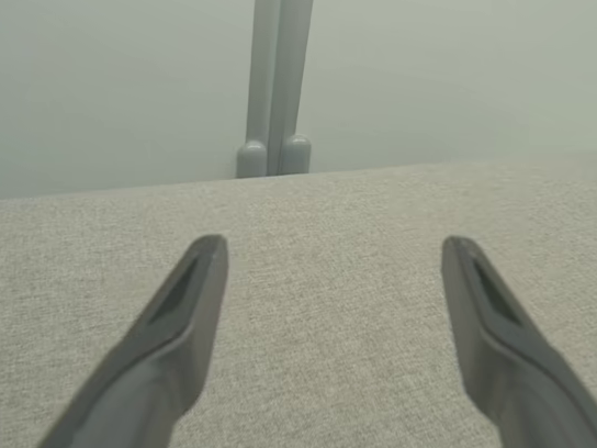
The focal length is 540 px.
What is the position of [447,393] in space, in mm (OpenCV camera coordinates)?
(61, 69, 217)

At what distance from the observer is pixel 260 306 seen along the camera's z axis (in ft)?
0.816

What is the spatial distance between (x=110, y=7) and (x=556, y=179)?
451mm

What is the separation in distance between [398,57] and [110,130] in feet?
1.236

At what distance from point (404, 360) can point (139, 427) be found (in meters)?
0.177

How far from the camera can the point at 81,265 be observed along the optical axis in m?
0.263

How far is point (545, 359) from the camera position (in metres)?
0.073

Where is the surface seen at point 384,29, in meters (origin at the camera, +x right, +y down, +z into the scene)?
(0.110, -0.248, 0.674)

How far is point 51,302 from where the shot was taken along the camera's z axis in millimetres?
237

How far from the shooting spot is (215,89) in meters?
0.627

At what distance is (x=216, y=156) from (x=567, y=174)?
1.339ft

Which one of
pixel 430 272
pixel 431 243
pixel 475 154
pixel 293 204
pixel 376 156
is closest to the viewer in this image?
pixel 430 272

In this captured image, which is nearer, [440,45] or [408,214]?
[408,214]

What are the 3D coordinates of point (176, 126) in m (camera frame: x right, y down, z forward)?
(-0.144, -0.115, 0.634)

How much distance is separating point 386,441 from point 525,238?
18.6 cm

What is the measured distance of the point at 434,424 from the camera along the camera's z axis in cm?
20.4

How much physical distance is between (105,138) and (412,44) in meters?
0.404

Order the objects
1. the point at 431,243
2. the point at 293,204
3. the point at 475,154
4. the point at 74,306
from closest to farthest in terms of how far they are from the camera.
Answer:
the point at 74,306
the point at 431,243
the point at 293,204
the point at 475,154

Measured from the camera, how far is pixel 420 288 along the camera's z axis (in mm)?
272

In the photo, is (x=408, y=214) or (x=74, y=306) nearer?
(x=74, y=306)

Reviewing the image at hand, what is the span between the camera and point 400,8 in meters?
0.665

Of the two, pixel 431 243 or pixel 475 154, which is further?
pixel 475 154

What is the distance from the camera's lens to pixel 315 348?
229 millimetres
